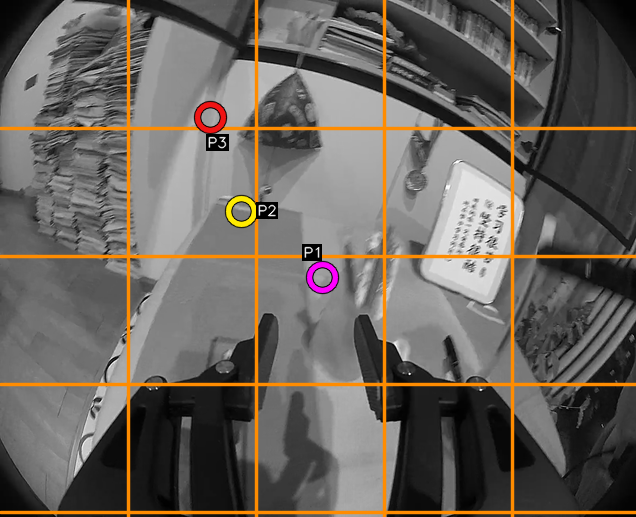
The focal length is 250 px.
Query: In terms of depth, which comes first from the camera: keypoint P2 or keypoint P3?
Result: keypoint P2
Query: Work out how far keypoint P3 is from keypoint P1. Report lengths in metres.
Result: approximately 0.524 metres
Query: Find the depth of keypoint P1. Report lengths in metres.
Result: approximately 0.340 metres
